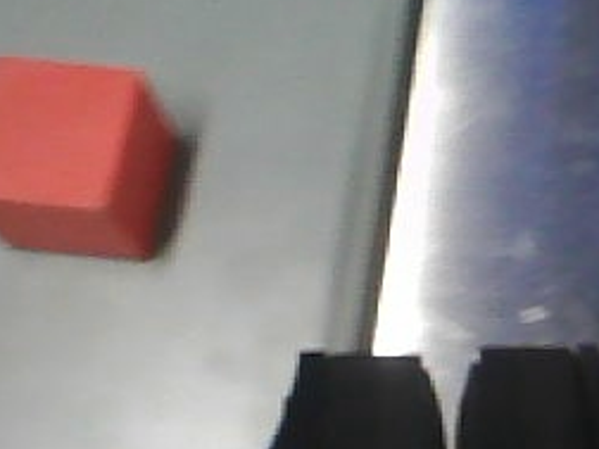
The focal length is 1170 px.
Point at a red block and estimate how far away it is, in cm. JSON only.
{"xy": [65, 157], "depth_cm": 25.7}
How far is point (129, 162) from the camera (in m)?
0.27
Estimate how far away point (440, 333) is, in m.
0.28
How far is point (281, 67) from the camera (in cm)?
30.4
